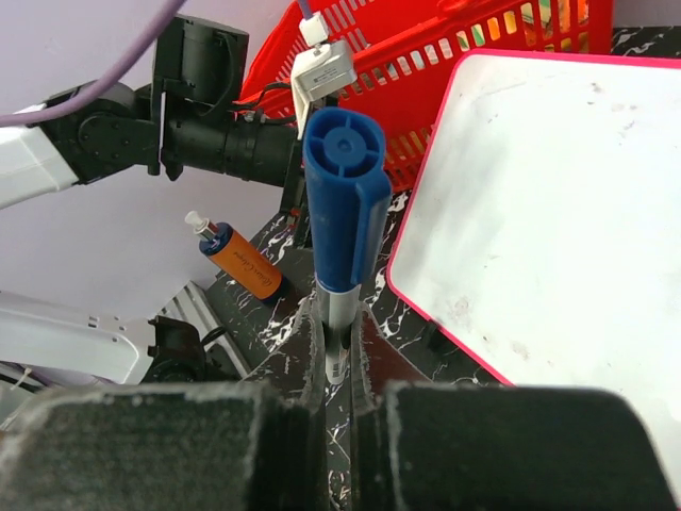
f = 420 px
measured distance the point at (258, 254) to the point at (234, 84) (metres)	0.315
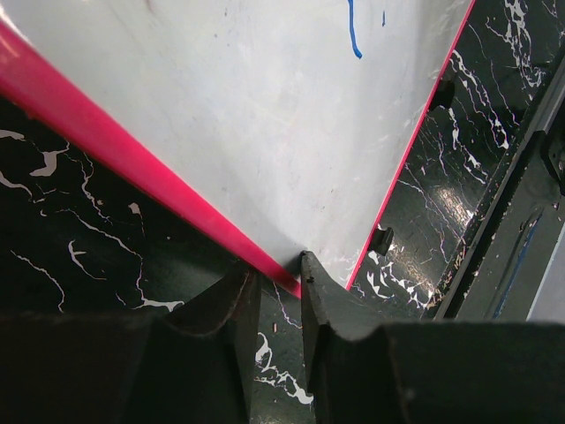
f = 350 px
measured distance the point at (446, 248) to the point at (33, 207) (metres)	0.336
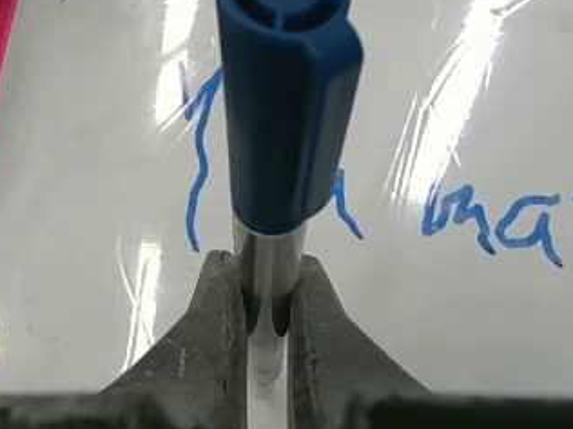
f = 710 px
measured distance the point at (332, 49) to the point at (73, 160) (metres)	0.181
